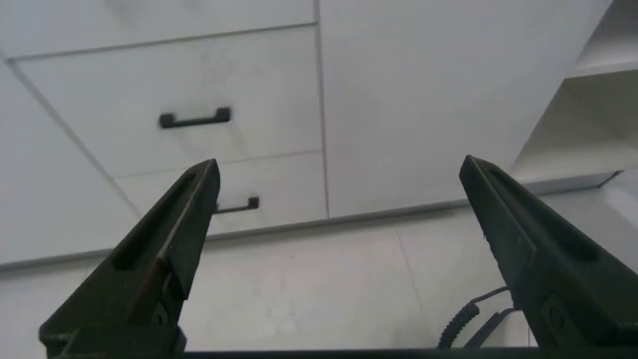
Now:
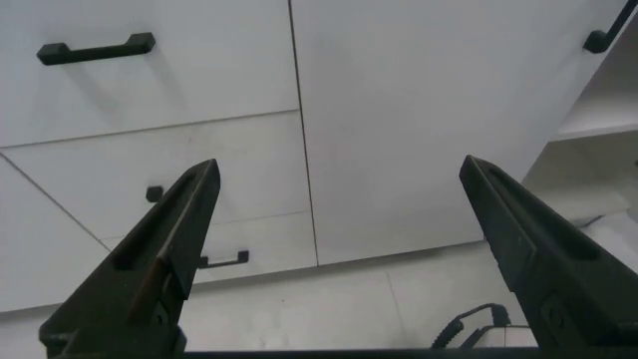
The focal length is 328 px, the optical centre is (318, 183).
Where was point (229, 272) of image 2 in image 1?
[240, 222]
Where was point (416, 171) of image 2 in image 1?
[431, 105]
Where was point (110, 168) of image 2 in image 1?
[122, 90]
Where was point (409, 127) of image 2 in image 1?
[425, 50]
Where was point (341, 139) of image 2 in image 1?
[356, 62]
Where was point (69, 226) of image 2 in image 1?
[80, 161]
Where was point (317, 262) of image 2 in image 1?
[327, 215]
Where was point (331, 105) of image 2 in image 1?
[347, 19]
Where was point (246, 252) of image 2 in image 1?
[256, 199]
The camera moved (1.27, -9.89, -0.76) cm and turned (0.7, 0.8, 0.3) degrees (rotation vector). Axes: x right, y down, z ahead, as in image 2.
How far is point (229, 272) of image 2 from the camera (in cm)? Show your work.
Same point in image 1: (240, 222)
Lens distortion: small
With the camera's turn undone = (240, 222) rotated by (-0.7, -0.8, -0.3) degrees = (235, 227)
Shift in y = 227 - 272 = -45 px
Pixels from centre = 227 - 183 = 44 px
Depth = (focal length * move down - pixels from centre * move ahead) / shift = (328 * (-9.89) - 44 * (-0.76)) / (-45) = (-3243.92 - (-33.44)) / (-45) = -3210.48 / (-45) = 71.3 cm
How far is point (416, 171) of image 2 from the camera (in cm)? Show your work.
Same point in image 1: (431, 105)
Lens distortion: small
With the camera's turn undone = (431, 105) rotated by (-0.7, -0.8, -0.3) degrees = (425, 109)
Shift in y = 109 - 171 = -62 px
Pixels from centre = 109 - 183 = -74 px
Depth = (focal length * move down - pixels from centre * move ahead) / shift = (328 * (-9.89) - (-74) * (-0.76)) / (-62) = (-3243.92 - 56.24) / (-62) = -3300.16 / (-62) = 53.2 cm
